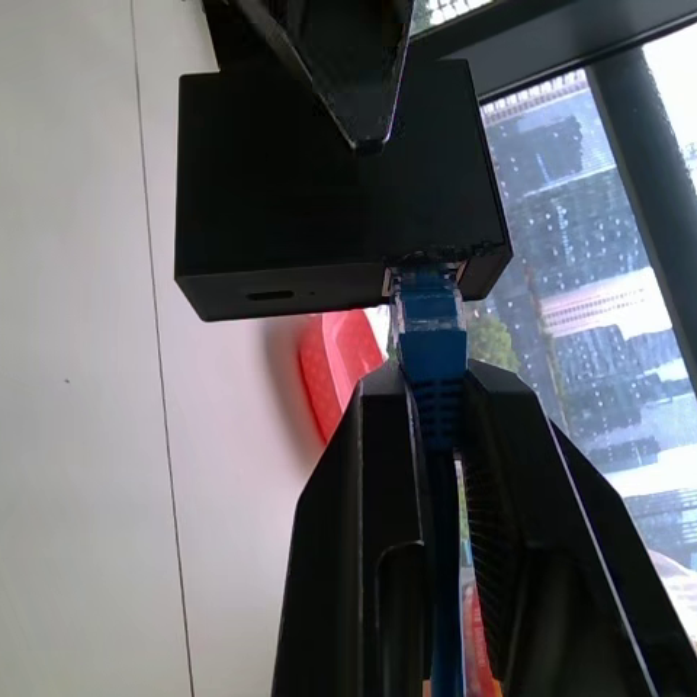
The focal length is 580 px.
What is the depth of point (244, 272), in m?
0.095
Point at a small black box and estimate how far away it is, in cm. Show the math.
Position in the image: (292, 224)
Endpoints: (178, 198), (492, 171)
Size in the image = sqrt((492 - 178)^2 + (198 - 171)^2) = 315 px
Real size: about 5.6 cm
Depth = focal length * real size / size in the image = 580 * 5.6 / 315 = 10.3 cm
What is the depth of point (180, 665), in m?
0.258
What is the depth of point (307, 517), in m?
0.065
